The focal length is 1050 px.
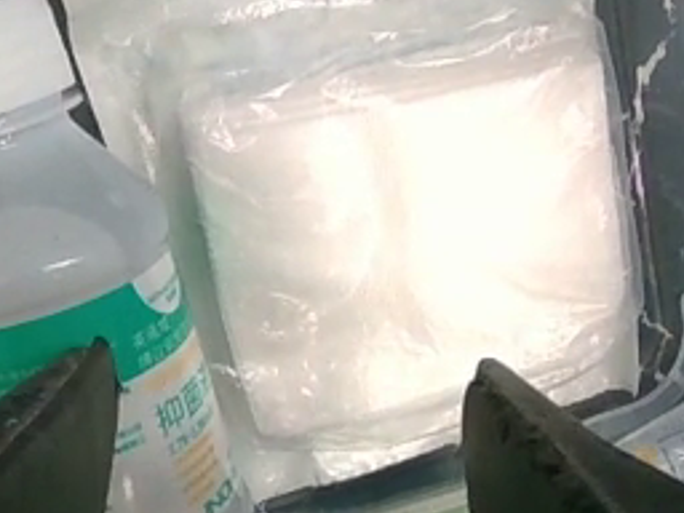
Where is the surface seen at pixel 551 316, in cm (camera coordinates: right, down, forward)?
(4.0, 1.1, 20.2)

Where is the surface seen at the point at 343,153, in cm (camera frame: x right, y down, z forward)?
(0.0, -1.8, 18.2)

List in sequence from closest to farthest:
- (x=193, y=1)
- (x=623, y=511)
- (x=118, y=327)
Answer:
(x=623, y=511)
(x=118, y=327)
(x=193, y=1)

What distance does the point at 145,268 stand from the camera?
0.16m

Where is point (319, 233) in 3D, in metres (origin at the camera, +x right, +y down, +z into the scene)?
(-0.004, -0.004, 0.183)

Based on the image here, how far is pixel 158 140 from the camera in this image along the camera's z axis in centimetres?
18.5

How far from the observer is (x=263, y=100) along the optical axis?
0.580ft

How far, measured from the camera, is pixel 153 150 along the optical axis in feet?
0.61

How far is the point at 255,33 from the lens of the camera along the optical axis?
0.605ft

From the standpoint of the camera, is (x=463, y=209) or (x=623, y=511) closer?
(x=623, y=511)

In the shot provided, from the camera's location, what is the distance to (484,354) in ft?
0.65

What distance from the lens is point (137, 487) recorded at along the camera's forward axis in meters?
0.16

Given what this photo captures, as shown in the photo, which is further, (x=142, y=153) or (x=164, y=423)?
(x=142, y=153)

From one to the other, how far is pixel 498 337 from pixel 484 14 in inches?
2.35

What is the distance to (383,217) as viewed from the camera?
7.29 inches

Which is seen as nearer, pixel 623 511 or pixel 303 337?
pixel 623 511

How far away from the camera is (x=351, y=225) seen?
7.24 inches

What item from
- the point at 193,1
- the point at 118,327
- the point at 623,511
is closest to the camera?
the point at 623,511

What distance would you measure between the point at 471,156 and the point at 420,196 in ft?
0.04

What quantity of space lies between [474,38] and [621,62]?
4.0cm

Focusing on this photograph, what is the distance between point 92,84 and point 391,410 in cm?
8.3

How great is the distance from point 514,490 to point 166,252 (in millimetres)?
79
